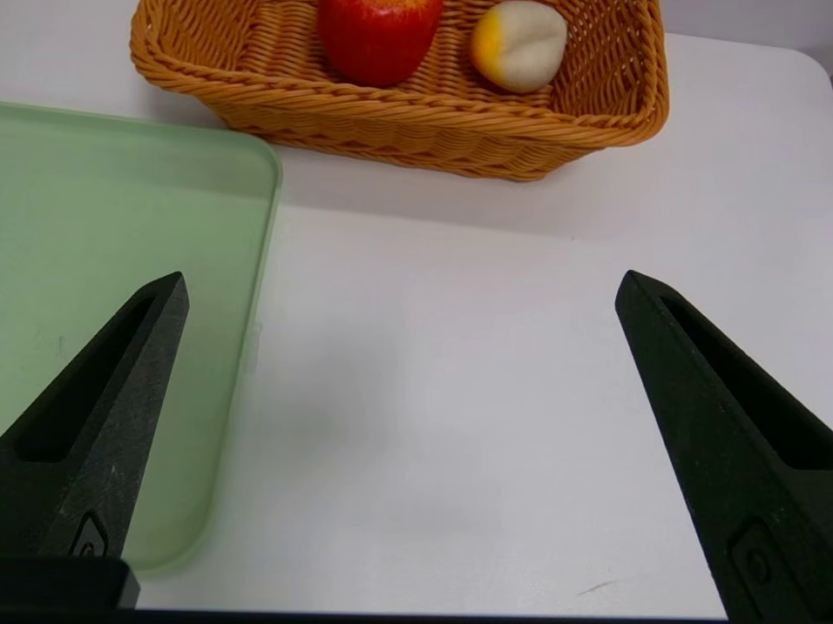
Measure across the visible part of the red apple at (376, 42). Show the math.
Real size ≈ 7.0 cm
Edges: (321, 42), (430, 42)
Size in the image = 430 - 321 = 109 px
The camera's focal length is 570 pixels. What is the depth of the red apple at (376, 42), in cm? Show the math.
Distance from the camera = focal length × real size / size in the image = 570 × 7.0 / 109 = 36.6 cm
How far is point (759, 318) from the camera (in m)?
0.354
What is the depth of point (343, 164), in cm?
38.5
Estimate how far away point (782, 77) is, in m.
0.441
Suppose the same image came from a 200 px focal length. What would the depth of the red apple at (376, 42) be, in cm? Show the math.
Distance from the camera = focal length × real size / size in the image = 200 × 7.0 / 109 = 12.8 cm
